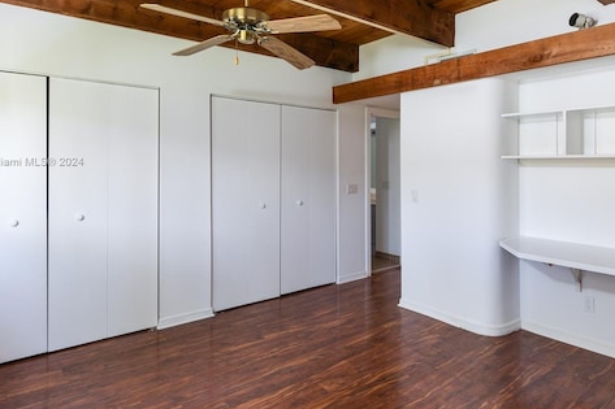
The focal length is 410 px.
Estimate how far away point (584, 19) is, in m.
2.877
